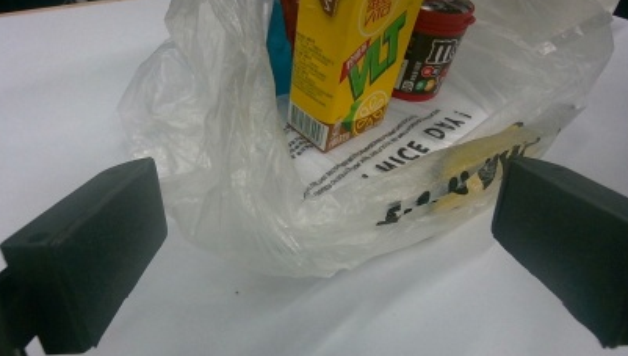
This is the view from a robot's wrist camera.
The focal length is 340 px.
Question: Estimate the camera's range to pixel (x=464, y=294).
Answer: about 17 cm

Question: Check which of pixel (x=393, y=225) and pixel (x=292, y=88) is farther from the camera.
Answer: pixel (x=292, y=88)

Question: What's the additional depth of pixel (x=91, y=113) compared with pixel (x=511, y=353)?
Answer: about 8 cm

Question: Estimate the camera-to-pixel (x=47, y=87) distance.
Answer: about 25 cm

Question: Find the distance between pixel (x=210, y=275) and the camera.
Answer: about 16 cm

